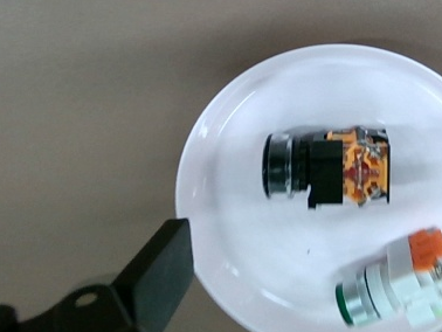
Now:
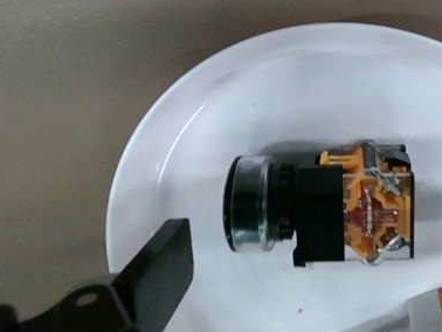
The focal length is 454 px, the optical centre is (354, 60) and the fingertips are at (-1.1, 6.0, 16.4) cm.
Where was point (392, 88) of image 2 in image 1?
[378, 90]
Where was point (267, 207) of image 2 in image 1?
[291, 168]
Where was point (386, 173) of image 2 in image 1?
[371, 144]
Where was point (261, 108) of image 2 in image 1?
[286, 101]
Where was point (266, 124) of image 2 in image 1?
[289, 112]
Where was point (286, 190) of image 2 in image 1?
[304, 156]
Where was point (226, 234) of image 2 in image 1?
[264, 185]
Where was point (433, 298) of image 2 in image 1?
[404, 241]
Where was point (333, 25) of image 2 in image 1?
[338, 45]
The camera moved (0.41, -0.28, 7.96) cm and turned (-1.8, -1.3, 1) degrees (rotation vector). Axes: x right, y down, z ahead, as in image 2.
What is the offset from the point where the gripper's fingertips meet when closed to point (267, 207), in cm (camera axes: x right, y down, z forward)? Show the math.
In image 1: (291, 168)
Lens distortion: small
Corrected for the turn = (291, 168) rotated by (1.8, 1.3, -1) degrees = (304, 154)
Disparity in y = 154 − 207 = -53 px
Pixels from centre = 154 − 60 = 94 px
Depth = (focal length × move down − pixels from centre × move ahead) / disparity = (454 × (-0.28) − 94 × 7.96) / (-53) = (-127.12 − 748.24) / (-53) = -875.36 / (-53) = 16.5 cm
Right of the camera = (x − centre x) × depth / focal length = (267 − 354) × 16.5 / 454 = -3.2 cm
Down from the camera = (y − centre y) × depth / focal length = (207 − 60) × 16.5 / 454 = 5.3 cm
From the fingertips = (right, down, depth) − fingertips = (-3.2, 5.3, 16.5) − (-1.1, 6.0, 16.4) = (-2.1, -0.7, 0.1) cm
Between the fingers? maybe
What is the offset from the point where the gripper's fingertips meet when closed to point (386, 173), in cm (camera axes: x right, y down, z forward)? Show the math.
In image 1: (371, 144)
Lens distortion: small
Corrected for the turn = (371, 144) rotated by (1.8, 1.3, -1) degrees = (383, 129)
Disparity in y = 129 − 173 = -44 px
Pixels from centre = 129 − 60 = 69 px
Depth = (focal length × move down − pixels from centre × move ahead) / disparity = (454 × (-0.28) − 69 × 7.96) / (-44) = (-127.12 − 549.24) / (-44) = -676.36 / (-44) = 15.4 cm
Right of the camera = (x − centre x) × depth / focal length = (386 − 354) × 15.4 / 454 = 1.1 cm
Down from the camera = (y − centre y) × depth / focal length = (173 − 60) × 15.4 / 454 = 3.8 cm
From the fingertips = (right, down, depth) − fingertips = (1.1, 3.8, 15.4) − (-1.1, 6.0, 16.4) = (2.2, -2.2, -1.0) cm
Between the fingers? no
